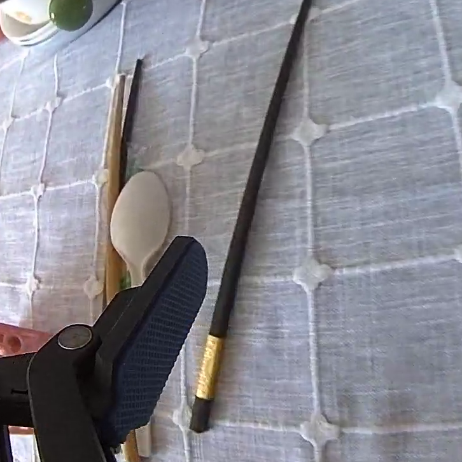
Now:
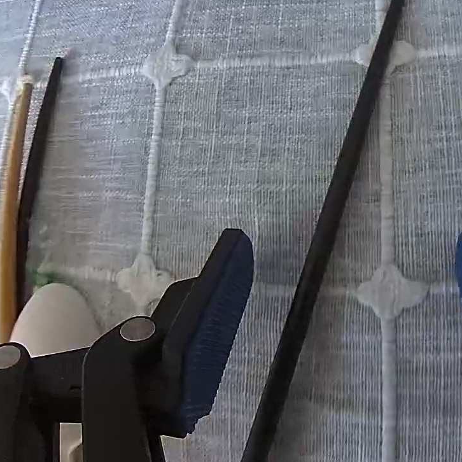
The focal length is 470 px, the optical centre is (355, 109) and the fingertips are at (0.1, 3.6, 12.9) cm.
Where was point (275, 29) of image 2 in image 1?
[252, 17]
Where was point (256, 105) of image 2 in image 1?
[244, 56]
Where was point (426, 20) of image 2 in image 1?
out of view
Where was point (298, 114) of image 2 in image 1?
[264, 55]
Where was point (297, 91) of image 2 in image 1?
[263, 45]
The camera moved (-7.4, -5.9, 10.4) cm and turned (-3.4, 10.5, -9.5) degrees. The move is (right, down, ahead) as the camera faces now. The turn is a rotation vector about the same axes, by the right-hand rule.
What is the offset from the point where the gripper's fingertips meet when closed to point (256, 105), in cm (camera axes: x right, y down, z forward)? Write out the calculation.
Match in image 1: (244, 56)
Lens distortion: small
With the camera's turn undone = (244, 56) rotated by (3.4, -10.5, 9.5) degrees = (160, -3)
Disparity in y = -3 - 105 = -108 px
Pixels from centre = -3 - 109 = -112 px
Depth = (focal length * move down - pixels from centre * move ahead) / disparity = (470 * (-5.9) - (-112) * 10.4) / (-108) = (-2773 - (-1164.8)) / (-108) = -1608.2 / (-108) = 14.9 cm
Right of the camera = (x - centre x) * depth / focal length = (256 - 355) * 14.9 / 470 = -3.1 cm
Down from the camera = (y - centre y) * depth / focal length = (105 - 109) * 14.9 / 470 = -0.1 cm
From the fingertips = (right, down, depth) - fingertips = (-3.1, -0.1, 14.9) - (0.1, 3.6, 12.9) = (-3.2, -3.7, 2.0) cm
Would the fingertips close on that exact spot? no
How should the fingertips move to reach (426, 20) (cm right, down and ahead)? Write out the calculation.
Match in image 1: out of view, so can't triangulate
Depth by eye ≈ 14.6 cm
Right of the camera = (x - centre x) * depth / focal length = (426 - 355) * 14.6 / 470 = 2.2 cm
Down from the camera = (y - centre y) * depth / focal length = (20 - 109) * 14.6 / 470 = -2.8 cm
From the fingertips = (right, down, depth) - fingertips = (2.2, -2.8, 14.6) - (0.1, 3.6, 12.9) = (2.1, -6.4, 1.7) cm
Would the fingertips close on that exact spot? no
